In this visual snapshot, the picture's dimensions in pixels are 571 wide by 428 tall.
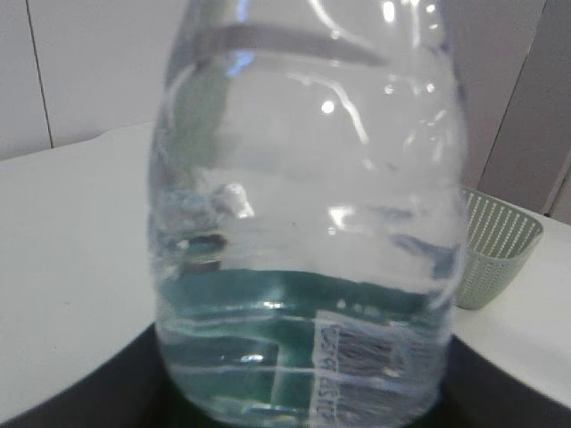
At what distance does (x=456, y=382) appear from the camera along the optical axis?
0.073m

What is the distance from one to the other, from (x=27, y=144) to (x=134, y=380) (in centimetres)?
86.2

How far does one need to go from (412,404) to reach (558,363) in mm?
528

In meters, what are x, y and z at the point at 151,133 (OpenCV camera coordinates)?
(-0.290, -0.143, 0.949)

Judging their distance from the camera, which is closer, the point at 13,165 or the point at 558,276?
the point at 558,276

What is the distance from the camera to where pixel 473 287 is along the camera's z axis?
1.728 ft

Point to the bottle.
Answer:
[308, 224]

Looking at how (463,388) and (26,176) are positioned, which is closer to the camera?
(463,388)

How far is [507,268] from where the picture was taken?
50.0 centimetres

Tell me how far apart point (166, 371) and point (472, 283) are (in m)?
0.511

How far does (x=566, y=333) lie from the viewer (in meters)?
0.549

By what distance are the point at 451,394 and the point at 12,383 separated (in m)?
0.451

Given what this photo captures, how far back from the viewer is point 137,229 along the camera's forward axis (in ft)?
2.088

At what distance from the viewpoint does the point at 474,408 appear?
0.213 ft

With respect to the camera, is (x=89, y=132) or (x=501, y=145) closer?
(x=89, y=132)

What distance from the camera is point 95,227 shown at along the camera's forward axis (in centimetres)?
63.1

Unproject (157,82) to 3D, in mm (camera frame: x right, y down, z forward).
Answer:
(-278, -254, 956)

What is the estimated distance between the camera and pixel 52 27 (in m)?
0.753
